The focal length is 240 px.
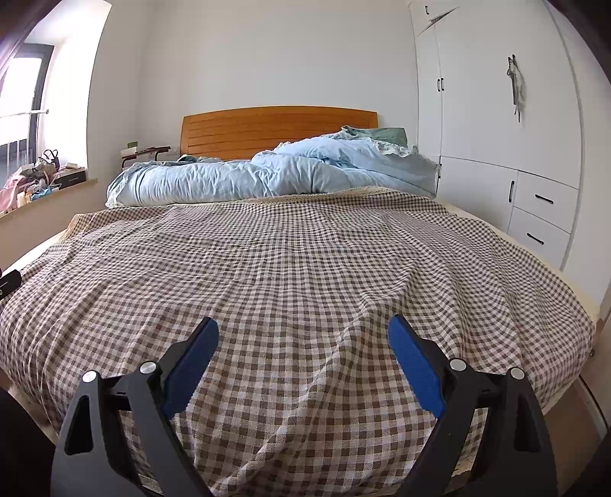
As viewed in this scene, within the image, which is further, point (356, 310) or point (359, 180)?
point (359, 180)

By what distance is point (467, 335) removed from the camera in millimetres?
220

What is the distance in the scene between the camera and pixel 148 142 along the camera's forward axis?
5.684 feet

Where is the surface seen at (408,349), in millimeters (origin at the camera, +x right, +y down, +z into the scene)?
(47, 43, 91)

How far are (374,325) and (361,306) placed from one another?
46mm

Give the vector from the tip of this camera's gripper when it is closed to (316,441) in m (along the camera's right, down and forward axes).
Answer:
(0.008, 0.101, 0.003)

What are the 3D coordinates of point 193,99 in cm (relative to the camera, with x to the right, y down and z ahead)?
(-101.5, -141.6, 164.5)

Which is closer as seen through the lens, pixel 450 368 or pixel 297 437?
pixel 450 368

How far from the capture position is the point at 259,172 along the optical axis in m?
0.809

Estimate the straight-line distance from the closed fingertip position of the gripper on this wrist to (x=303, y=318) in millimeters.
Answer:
134

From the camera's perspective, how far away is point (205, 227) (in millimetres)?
595

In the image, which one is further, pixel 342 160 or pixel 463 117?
pixel 463 117

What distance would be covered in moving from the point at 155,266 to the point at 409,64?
2576 mm

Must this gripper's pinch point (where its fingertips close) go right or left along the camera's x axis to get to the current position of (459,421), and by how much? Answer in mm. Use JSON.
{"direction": "right", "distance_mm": 45}

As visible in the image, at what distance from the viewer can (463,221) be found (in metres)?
0.581

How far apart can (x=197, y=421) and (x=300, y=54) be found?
2.392m

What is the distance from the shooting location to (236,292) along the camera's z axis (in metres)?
0.311

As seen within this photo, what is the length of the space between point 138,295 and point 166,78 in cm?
241.2

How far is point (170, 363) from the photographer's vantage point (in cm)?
7.2

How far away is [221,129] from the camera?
1745 mm

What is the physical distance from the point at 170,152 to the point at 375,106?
1933 millimetres

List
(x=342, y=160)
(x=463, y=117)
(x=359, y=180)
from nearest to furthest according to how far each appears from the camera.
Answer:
(x=359, y=180) < (x=342, y=160) < (x=463, y=117)

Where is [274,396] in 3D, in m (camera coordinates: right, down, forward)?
(-0.024, 0.117, 0.167)

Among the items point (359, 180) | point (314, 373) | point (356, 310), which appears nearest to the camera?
point (314, 373)

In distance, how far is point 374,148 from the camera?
2.527 feet

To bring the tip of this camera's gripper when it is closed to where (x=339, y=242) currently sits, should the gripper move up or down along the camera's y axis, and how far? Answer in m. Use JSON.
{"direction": "up", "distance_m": 0.060}

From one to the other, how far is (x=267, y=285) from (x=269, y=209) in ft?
1.327
